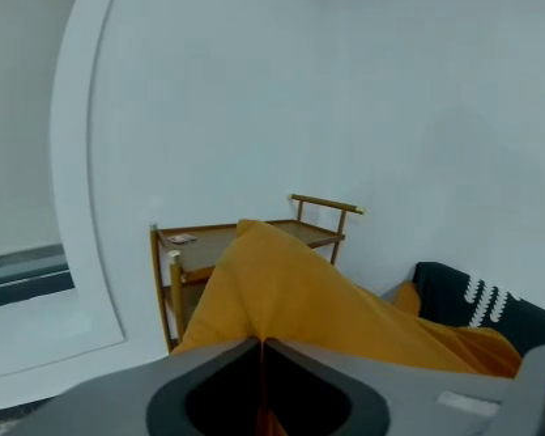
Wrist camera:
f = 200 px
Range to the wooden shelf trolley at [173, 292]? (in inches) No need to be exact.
15
